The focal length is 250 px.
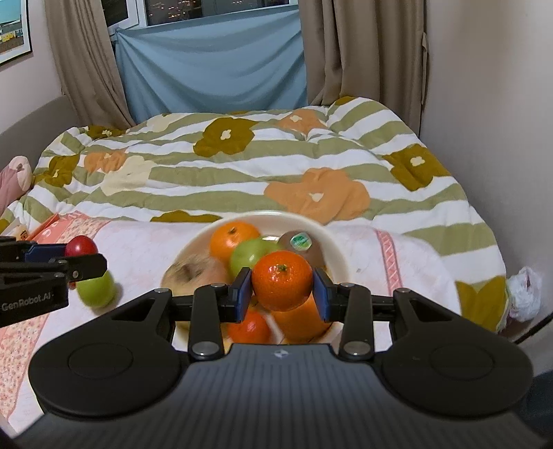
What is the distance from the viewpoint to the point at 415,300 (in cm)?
8.1

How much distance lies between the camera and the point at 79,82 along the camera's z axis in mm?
1105

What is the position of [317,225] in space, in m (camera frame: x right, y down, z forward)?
(0.045, 0.015, 0.300)

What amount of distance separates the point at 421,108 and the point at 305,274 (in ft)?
4.65

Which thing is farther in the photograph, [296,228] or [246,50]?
[246,50]

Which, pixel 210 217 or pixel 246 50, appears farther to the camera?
pixel 246 50

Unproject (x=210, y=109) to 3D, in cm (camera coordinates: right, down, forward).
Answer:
(-41.8, -62.4, 144.2)

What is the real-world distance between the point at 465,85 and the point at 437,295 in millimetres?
991

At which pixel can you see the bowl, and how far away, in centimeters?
[329,239], 28.3 centimeters

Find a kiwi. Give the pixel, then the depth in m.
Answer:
[300,242], 0.267 m

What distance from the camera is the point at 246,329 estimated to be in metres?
0.20

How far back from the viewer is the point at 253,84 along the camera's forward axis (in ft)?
4.44

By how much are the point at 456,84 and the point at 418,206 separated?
2.277 ft

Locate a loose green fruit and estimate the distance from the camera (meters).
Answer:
[97,289], 0.239 meters

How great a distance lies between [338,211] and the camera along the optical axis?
2.089 feet

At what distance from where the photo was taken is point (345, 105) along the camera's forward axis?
104.2 centimetres

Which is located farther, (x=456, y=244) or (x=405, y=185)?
(x=405, y=185)

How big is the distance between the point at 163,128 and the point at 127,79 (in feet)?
2.03

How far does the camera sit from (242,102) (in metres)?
1.41

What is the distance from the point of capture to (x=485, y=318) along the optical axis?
0.38m
